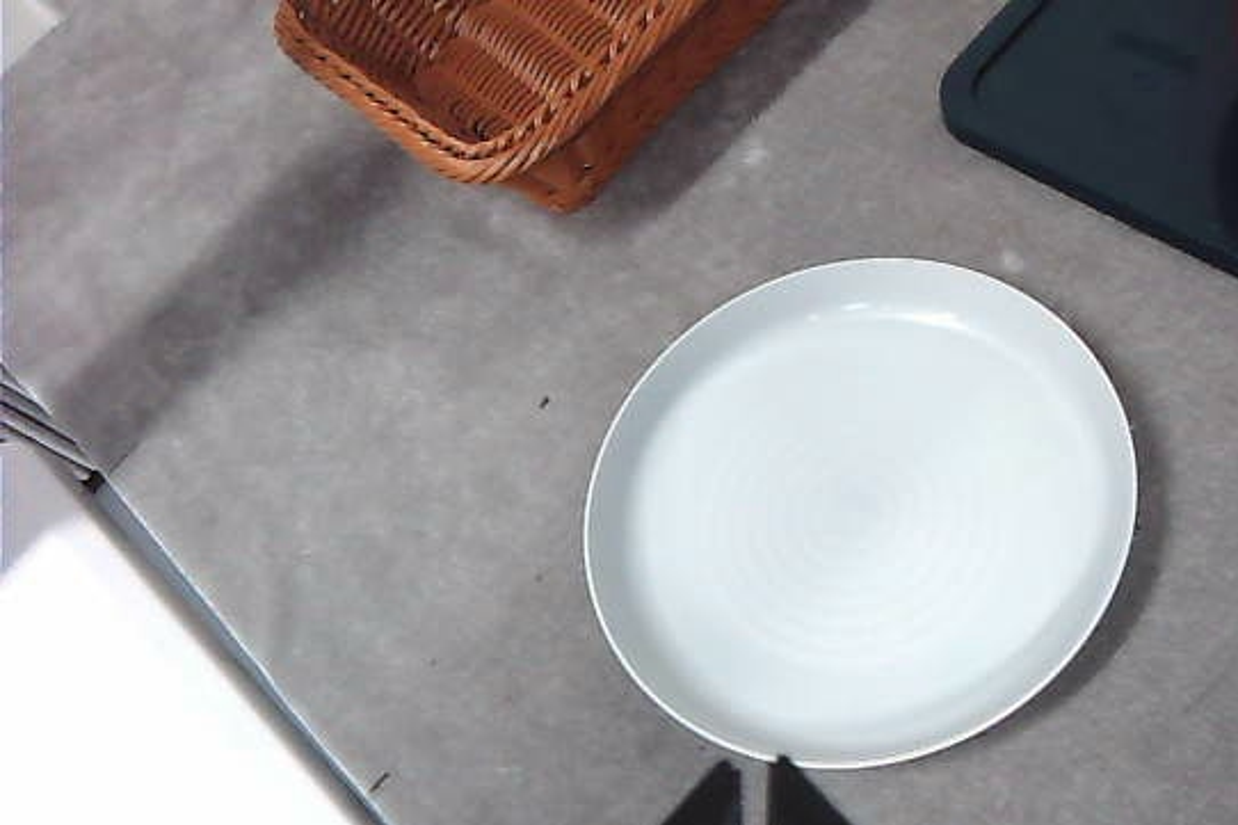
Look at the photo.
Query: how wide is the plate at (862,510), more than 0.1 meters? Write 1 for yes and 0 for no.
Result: 1
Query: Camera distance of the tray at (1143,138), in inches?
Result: Close to 14.9 inches.
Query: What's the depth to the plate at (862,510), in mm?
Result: The camera is 355 millimeters from the plate at (862,510).
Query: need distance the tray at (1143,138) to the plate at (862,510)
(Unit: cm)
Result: About 17.4 centimeters.
